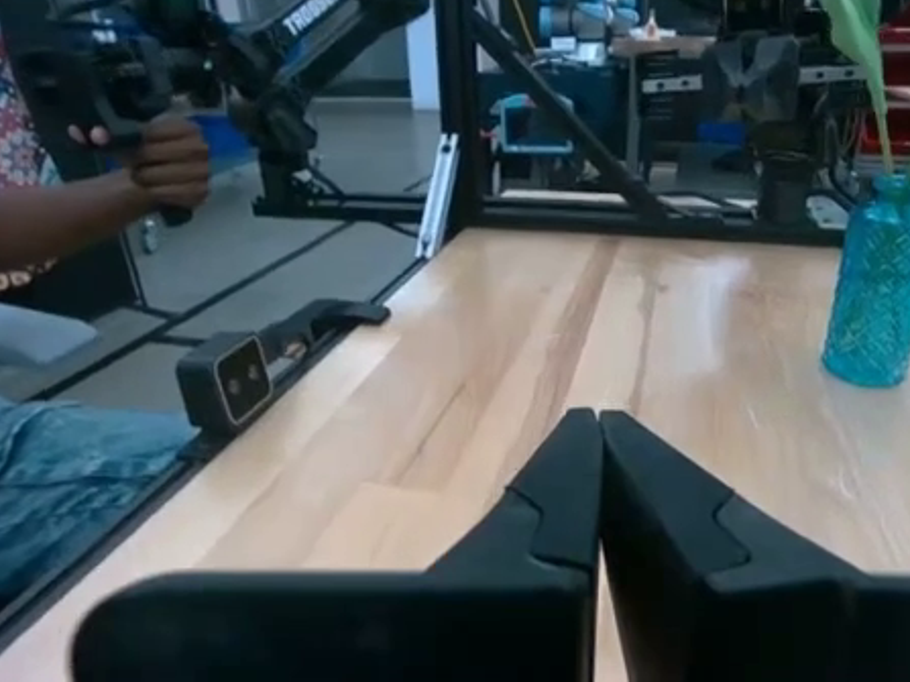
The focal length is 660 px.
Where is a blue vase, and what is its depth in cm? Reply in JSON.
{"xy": [896, 222], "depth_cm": 39.7}
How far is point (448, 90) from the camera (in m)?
0.712
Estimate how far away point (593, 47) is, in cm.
264.8
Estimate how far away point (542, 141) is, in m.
2.623
